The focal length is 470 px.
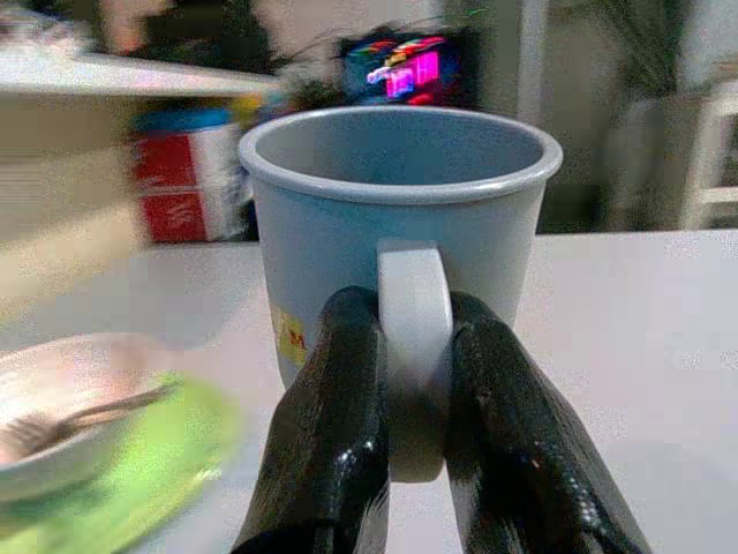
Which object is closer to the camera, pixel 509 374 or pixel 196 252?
pixel 509 374

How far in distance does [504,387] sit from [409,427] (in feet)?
0.071

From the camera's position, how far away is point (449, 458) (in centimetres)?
7.8

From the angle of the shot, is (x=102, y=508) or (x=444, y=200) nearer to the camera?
(x=444, y=200)

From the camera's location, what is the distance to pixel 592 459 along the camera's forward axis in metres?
0.060

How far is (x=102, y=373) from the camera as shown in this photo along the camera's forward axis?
0.355 metres

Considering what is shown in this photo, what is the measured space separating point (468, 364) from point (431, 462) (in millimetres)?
24

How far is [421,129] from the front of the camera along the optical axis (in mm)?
156

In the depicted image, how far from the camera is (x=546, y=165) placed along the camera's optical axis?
103 millimetres

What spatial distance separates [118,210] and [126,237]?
4.9 cm

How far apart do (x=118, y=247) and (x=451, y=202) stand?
2.882 ft

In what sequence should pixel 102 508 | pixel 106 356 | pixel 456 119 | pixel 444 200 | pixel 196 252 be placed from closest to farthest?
pixel 444 200, pixel 456 119, pixel 102 508, pixel 106 356, pixel 196 252

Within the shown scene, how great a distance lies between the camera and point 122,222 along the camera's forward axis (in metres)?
0.849

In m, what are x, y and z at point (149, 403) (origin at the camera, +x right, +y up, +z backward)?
(-0.140, -0.083, -0.297)

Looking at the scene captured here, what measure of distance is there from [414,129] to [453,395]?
10.8 centimetres

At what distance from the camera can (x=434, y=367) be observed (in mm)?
75

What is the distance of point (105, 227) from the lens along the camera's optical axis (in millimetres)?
809

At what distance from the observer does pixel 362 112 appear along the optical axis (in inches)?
6.04

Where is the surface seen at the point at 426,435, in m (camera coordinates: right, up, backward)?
(0.010, -0.027, -0.079)

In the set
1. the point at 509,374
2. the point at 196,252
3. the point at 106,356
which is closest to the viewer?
the point at 509,374

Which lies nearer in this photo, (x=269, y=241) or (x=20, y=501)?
(x=269, y=241)

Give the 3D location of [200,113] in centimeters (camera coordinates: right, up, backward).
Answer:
(-31.6, 29.7, -87.1)

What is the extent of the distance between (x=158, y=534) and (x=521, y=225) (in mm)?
270
